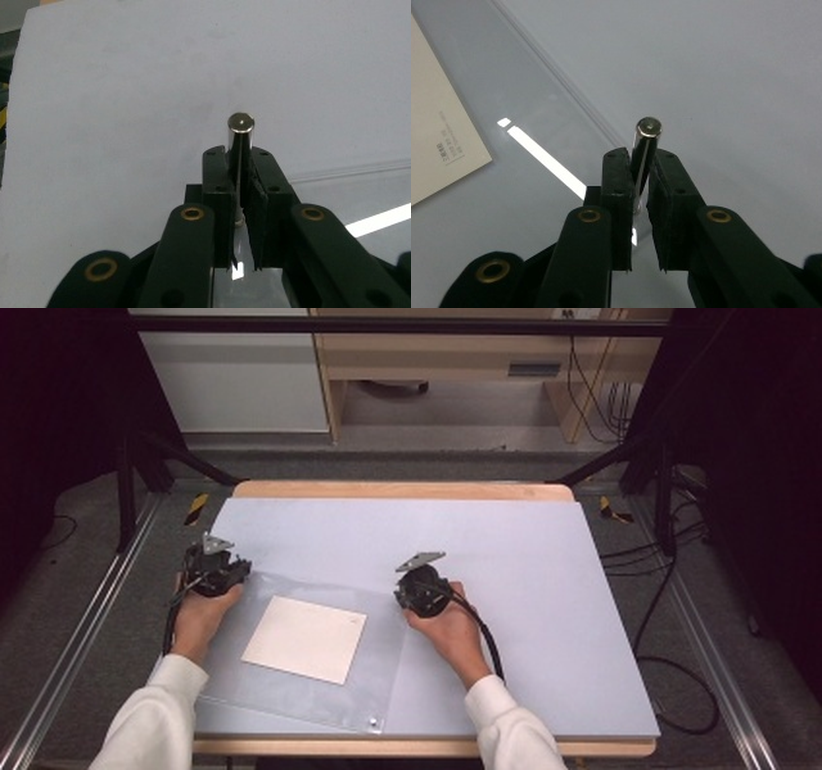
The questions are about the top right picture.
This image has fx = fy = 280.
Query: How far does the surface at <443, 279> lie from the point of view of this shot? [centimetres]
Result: 11.1 cm
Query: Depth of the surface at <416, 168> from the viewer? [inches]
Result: 5.2 in
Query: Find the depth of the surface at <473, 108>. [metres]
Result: 0.148 m
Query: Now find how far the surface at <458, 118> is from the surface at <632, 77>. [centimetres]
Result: 9.5 cm
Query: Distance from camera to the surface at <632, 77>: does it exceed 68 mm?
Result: Yes
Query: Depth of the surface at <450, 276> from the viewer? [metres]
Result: 0.112 m
